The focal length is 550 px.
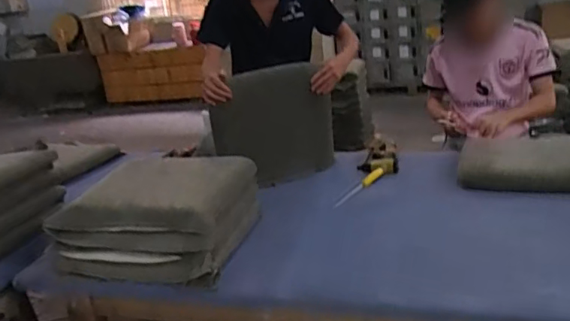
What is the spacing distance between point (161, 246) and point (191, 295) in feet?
0.480

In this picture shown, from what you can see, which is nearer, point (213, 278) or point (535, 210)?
point (213, 278)

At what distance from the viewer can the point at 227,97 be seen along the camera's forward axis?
1791 millimetres

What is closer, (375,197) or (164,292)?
(164,292)

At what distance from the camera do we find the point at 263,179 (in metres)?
1.955

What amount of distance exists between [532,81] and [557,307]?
4.370ft

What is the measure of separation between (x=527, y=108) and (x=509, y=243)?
1134 mm

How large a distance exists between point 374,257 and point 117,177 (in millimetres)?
779

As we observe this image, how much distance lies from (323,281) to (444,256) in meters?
0.297

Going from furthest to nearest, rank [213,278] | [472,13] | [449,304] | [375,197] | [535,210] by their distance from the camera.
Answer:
1. [472,13]
2. [375,197]
3. [535,210]
4. [213,278]
5. [449,304]

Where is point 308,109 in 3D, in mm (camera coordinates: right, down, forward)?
(82, -181, 1946)

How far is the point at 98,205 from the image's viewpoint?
4.826ft

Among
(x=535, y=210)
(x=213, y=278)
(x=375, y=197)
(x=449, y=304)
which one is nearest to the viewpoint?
(x=449, y=304)

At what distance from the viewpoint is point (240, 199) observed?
1.488 m

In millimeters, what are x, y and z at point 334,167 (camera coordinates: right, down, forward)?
(180, 25, 1995)

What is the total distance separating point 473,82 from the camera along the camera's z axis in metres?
2.289

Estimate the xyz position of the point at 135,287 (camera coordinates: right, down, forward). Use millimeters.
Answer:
(-395, 336, 1453)

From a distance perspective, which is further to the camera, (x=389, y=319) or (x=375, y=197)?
(x=375, y=197)

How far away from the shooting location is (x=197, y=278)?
1.366 m

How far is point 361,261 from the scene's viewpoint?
1332mm

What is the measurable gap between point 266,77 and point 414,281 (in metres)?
0.916

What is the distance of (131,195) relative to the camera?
150.8 cm

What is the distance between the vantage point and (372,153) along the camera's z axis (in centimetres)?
207.7
